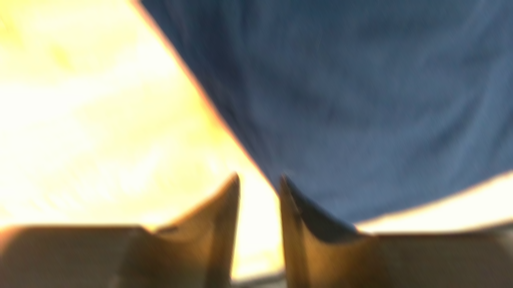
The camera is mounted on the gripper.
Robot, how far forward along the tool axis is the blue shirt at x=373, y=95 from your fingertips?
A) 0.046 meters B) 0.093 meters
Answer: A)
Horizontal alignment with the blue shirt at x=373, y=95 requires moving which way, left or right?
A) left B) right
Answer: B)
